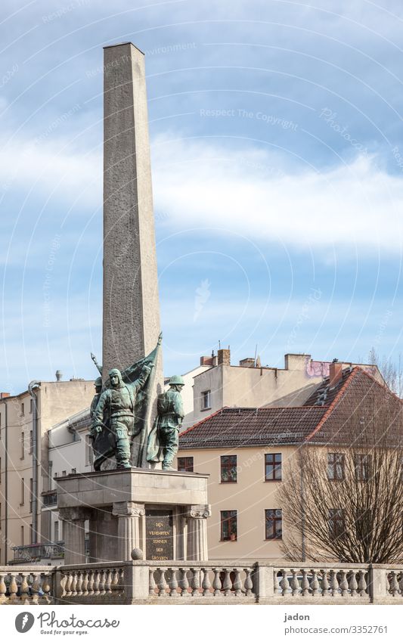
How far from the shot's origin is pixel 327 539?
4572 centimetres

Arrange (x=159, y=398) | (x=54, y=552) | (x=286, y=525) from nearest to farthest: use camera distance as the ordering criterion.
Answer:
1. (x=159, y=398)
2. (x=286, y=525)
3. (x=54, y=552)

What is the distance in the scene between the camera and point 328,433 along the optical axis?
5844 cm

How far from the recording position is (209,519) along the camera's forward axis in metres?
62.2

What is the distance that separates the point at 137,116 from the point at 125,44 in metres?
1.84

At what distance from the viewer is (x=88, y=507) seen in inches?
965

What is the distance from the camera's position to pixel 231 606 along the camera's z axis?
2052cm

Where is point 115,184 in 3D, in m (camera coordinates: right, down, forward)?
(-2.00, -3.18, 26.70)

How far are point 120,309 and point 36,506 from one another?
54.5 metres

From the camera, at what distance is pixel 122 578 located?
21141 millimetres

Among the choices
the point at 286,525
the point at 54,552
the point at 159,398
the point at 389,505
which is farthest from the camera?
the point at 54,552

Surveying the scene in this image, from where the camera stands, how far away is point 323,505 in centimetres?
4641

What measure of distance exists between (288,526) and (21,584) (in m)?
32.7

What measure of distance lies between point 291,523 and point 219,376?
19.6 m

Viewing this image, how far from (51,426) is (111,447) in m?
55.2

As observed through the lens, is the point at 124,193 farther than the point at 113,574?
Yes

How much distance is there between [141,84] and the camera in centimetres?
2714

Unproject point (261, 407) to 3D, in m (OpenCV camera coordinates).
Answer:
(3.65, 5.27, 70.31)

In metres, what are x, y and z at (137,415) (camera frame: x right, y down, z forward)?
(-1.39, 2.07, 25.20)

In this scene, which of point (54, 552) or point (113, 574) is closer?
point (113, 574)

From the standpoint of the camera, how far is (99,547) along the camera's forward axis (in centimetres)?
2450

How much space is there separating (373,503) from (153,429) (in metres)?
21.1

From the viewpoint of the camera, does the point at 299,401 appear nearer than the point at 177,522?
No
